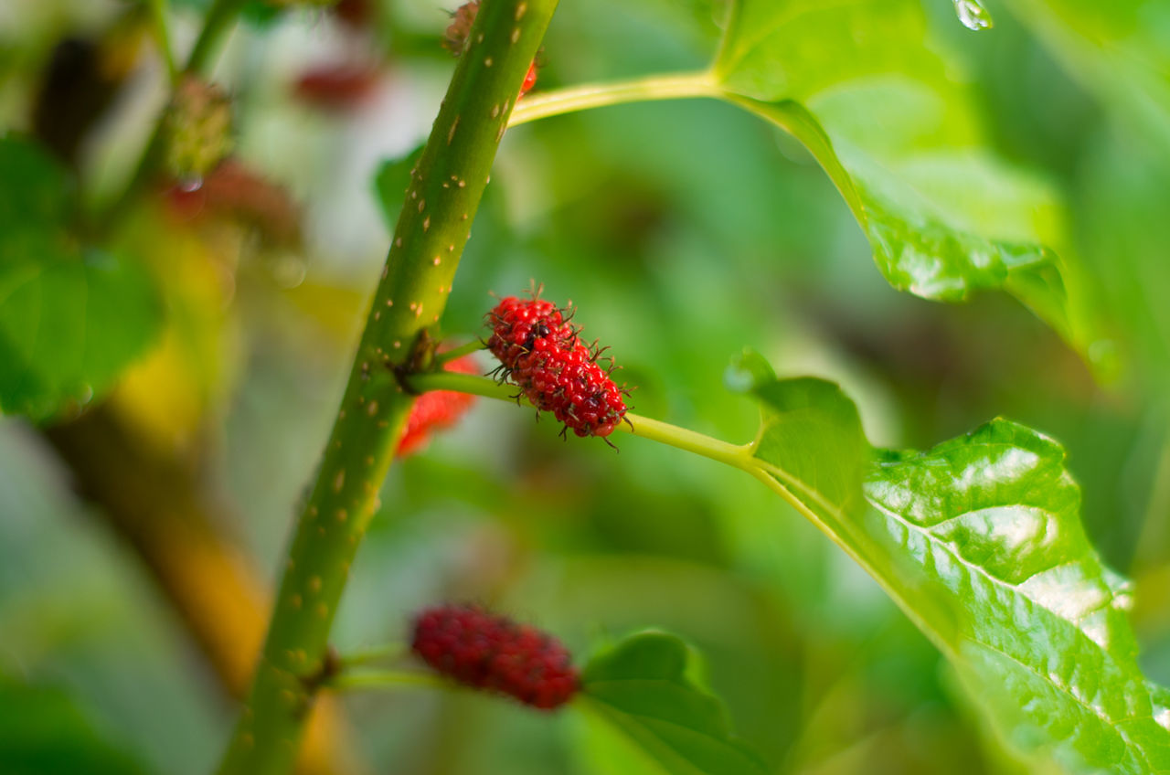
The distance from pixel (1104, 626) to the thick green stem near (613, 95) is 9.0 cm.
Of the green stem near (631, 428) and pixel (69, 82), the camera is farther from pixel (69, 82).
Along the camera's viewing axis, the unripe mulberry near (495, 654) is 18.3 cm out.
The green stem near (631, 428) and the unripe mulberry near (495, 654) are 4.4 cm apart.
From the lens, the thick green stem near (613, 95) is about 18.0 cm away.
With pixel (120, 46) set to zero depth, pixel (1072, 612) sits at -9.7 cm.
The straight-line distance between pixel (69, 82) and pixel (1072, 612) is 20.6 cm.
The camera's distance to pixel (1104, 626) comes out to 16.1 cm.
